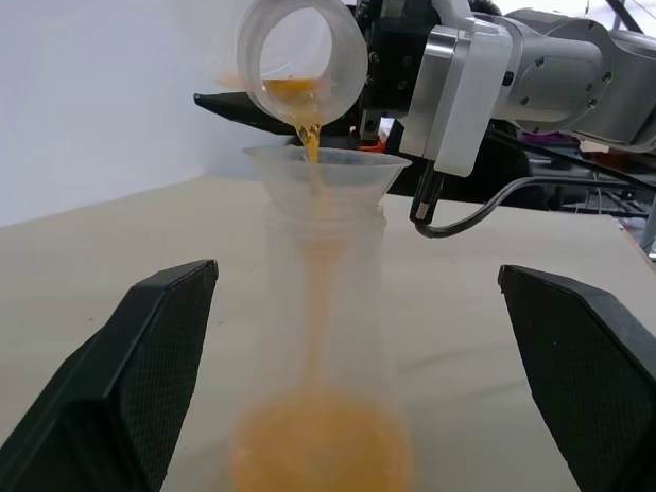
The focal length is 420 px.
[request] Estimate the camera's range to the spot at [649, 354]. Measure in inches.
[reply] Looks like 2.4 inches.
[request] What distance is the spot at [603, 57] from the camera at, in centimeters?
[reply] About 20.3 centimeters.
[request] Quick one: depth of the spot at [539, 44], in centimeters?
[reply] Depth: 18.7 centimeters.
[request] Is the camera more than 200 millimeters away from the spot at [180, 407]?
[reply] nope
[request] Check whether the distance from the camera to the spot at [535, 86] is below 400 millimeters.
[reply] yep
